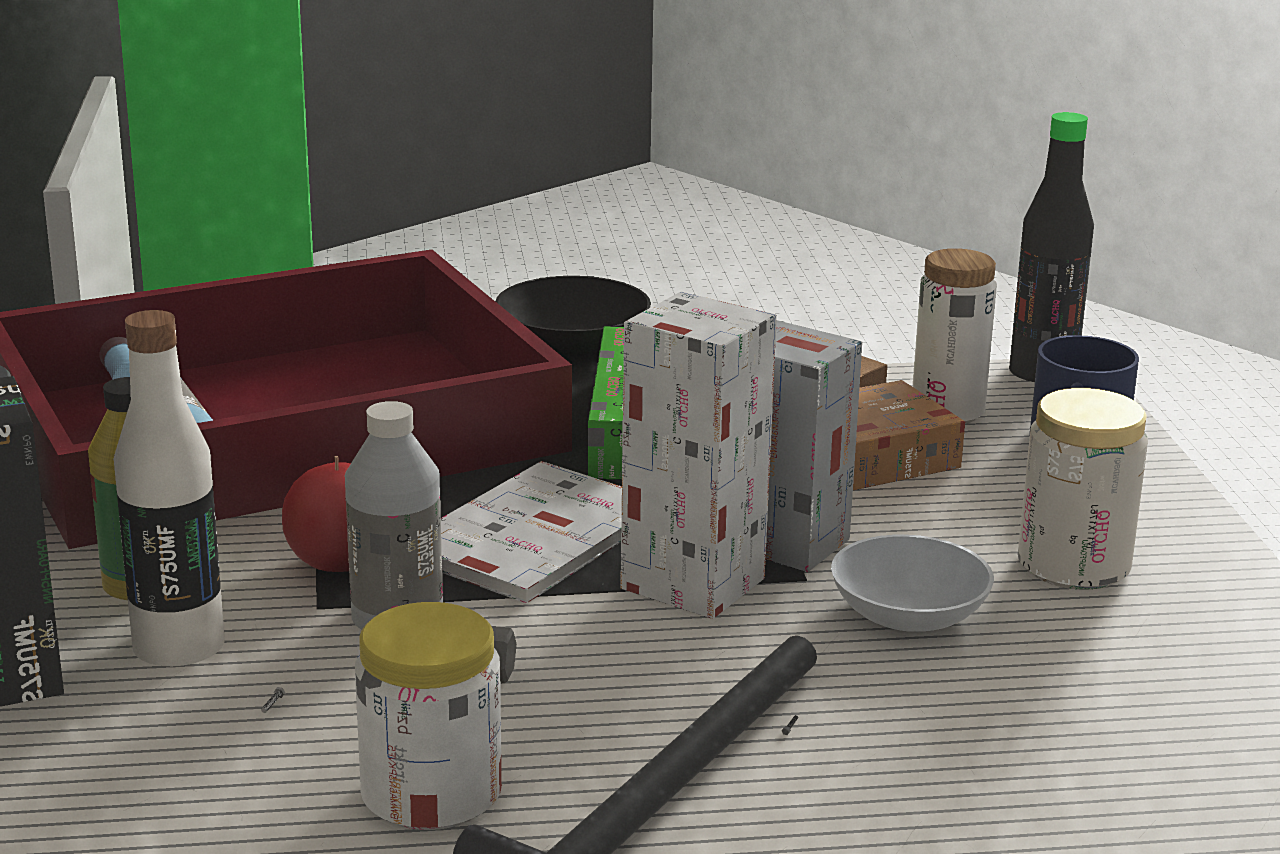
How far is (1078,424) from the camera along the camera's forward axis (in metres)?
1.40

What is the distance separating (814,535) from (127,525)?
18.72 inches

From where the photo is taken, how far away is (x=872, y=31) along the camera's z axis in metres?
4.63

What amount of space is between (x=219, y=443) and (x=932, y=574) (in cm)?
52.5

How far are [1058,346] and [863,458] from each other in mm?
219

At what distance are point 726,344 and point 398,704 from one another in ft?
1.10

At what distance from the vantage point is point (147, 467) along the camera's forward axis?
1275 mm

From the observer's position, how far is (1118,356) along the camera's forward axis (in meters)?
1.67

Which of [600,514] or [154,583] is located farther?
[600,514]

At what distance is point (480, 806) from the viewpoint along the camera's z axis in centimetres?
117.5

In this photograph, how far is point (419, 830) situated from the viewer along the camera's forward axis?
3.844 feet

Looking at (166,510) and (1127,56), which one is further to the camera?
(1127,56)

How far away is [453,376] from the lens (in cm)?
176.9

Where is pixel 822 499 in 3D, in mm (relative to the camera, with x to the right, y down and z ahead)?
(129, 51, 1449)

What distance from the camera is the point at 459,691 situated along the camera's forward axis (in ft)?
3.73

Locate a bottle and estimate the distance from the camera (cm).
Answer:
(392,517), 133.1 cm

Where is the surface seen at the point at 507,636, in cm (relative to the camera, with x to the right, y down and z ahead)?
(-8.5, 13.5, 131.2)

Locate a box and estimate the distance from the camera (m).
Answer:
(696, 451), 1.353 m

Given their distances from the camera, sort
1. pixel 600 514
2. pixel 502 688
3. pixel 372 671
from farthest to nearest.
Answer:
pixel 600 514, pixel 502 688, pixel 372 671
